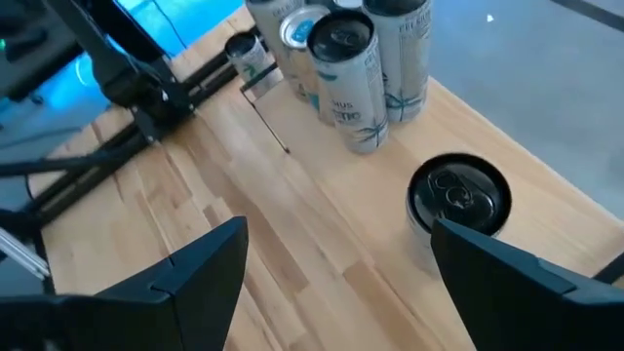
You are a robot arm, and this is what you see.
Checking: how far is the can at column 400, row 18 from my camera right now? A rough figure will do.
0.24 metres
In the image from the wrist camera, what shift lines the gripper up on the can at column 400, row 18? A rough figure will do.
right 0.05 metres / up 0.08 metres
What vertical offset, in the gripper frame, lies between the canned beverage at column 343, row 42 and the gripper's approach axis? A rough figure will do.
up 0.07 metres
teleop check: sideways distance from claw to the lid at column 458, row 191? A rough figure will do.
right 0.07 metres
Guess how far the canned beverage at column 343, row 42 is from the lens. A rough figure will do.
0.24 metres
